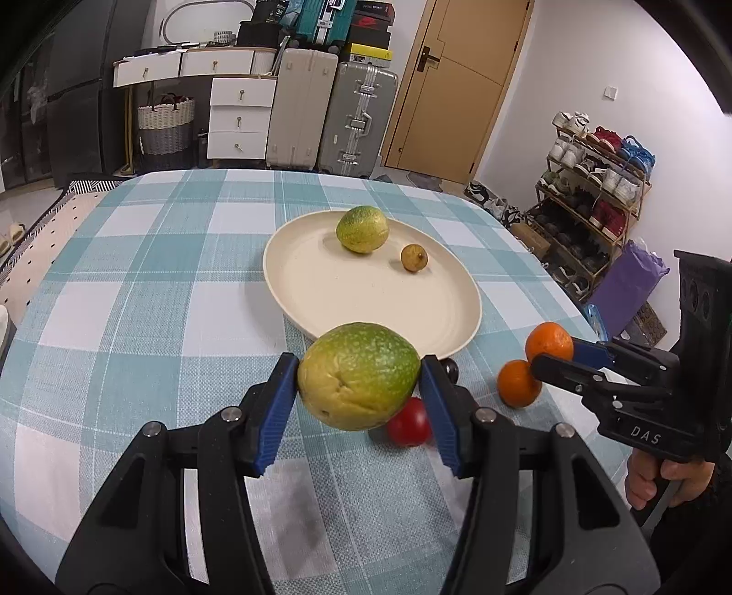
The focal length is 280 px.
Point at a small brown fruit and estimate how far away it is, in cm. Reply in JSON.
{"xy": [413, 258], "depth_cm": 29.7}
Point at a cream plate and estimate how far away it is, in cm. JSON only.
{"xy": [320, 293], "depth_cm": 24.9}
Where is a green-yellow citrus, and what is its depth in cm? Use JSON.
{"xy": [360, 382], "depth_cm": 9.8}
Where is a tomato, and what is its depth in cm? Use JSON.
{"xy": [408, 427], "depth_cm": 15.4}
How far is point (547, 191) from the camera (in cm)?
149.8
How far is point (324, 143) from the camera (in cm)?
148.0
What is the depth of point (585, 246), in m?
1.339
